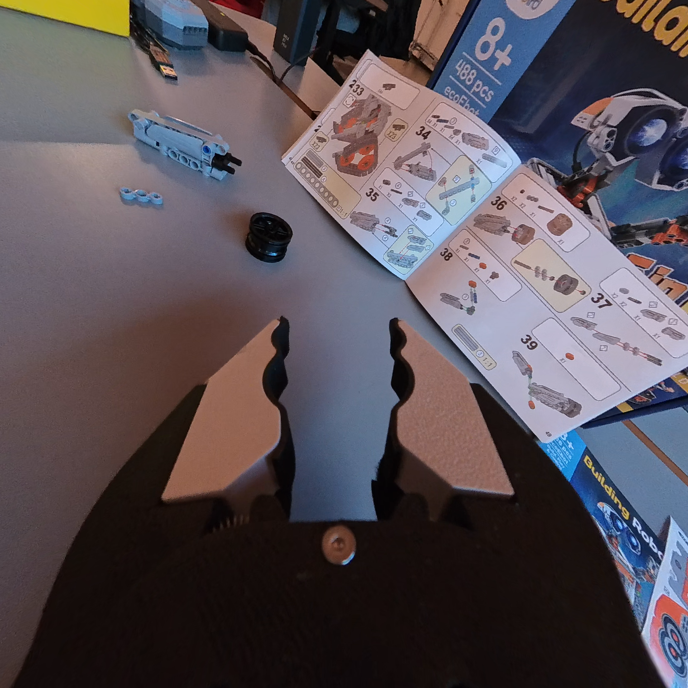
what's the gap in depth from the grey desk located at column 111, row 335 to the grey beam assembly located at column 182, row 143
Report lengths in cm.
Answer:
Roughly 7.5 centimeters.
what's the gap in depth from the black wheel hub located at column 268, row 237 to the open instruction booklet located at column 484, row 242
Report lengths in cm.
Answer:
Roughly 3.2 centimeters.
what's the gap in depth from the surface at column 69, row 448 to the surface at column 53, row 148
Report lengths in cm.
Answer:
Roughly 7.1 centimeters.
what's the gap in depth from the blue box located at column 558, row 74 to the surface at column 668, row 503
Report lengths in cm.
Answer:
Roughly 8.4 centimeters.
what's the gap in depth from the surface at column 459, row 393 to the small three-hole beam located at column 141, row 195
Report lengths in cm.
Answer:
Roughly 10.7 centimeters.
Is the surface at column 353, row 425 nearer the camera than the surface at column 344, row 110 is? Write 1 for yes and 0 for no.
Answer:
1
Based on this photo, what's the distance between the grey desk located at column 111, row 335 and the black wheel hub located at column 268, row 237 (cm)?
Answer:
11.1 centimeters or so.
